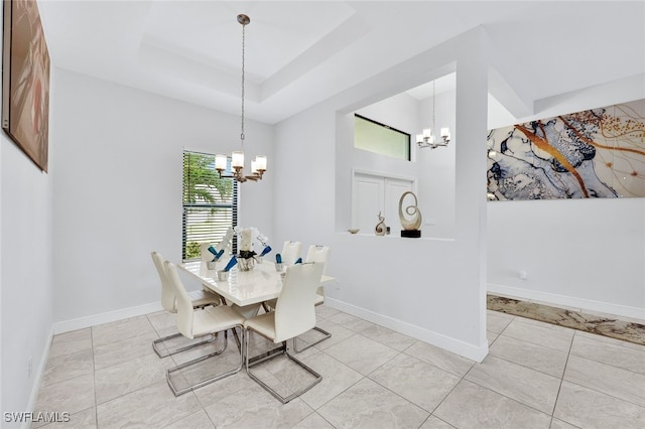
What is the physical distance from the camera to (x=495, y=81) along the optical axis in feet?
10.5

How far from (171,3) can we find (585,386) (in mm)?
4835

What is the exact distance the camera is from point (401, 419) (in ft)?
5.95

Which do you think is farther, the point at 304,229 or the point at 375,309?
the point at 304,229

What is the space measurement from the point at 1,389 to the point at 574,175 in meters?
5.86

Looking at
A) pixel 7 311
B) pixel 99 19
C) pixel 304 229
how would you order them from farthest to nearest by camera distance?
pixel 304 229 → pixel 99 19 → pixel 7 311

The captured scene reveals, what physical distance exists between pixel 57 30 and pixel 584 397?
531 centimetres

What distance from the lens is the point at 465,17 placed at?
2.46 metres

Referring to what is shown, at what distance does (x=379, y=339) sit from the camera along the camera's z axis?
2.96 m

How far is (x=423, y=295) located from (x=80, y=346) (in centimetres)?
352

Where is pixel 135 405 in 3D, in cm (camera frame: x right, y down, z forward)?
(-130, 133, 193)

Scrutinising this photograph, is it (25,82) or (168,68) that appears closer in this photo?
(25,82)

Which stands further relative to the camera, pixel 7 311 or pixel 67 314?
pixel 67 314

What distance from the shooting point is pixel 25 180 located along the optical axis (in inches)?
68.4

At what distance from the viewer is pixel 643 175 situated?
11.3 ft

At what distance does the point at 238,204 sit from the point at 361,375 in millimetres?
3281

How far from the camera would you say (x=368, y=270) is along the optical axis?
3525 millimetres

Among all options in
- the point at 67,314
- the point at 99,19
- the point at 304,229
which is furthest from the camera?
the point at 304,229

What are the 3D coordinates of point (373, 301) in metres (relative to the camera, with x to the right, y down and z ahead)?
(0.63, 1.08, 3.45)

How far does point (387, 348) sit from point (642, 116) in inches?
167

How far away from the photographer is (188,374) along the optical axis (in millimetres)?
2301

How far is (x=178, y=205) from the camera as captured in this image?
4012 mm

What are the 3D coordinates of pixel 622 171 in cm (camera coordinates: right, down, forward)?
(385, -55, 358)
